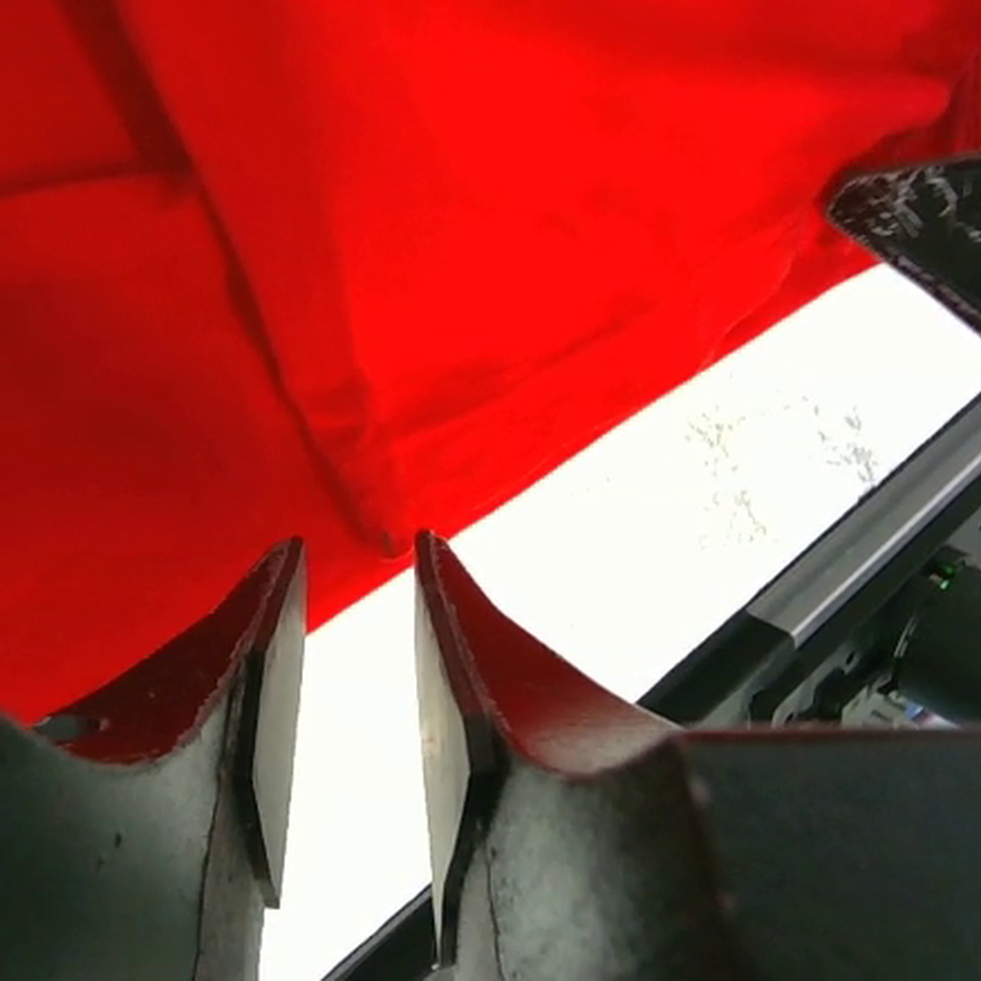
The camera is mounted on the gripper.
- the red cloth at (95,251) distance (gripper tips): 2.5 in
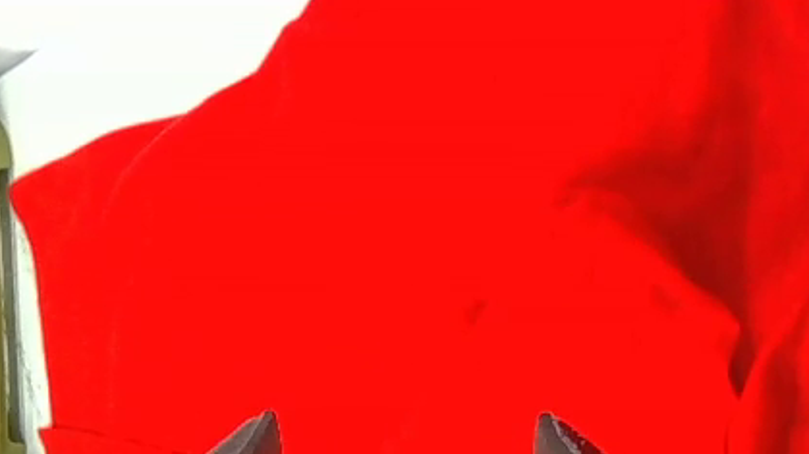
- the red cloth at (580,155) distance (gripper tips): 6.2 in
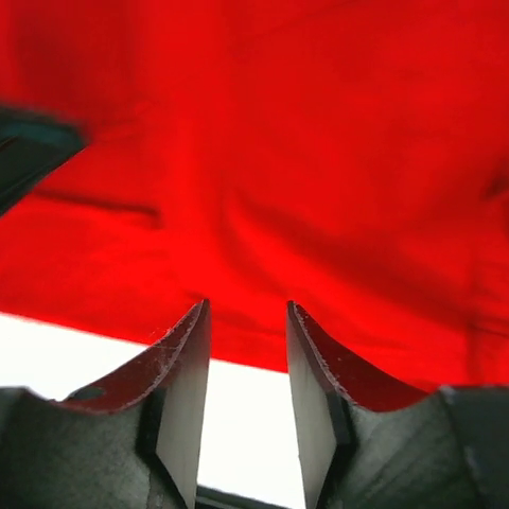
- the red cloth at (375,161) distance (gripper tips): 4.1 in
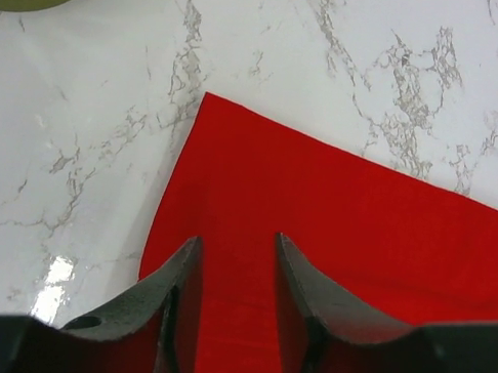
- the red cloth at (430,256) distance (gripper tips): 6.8 in
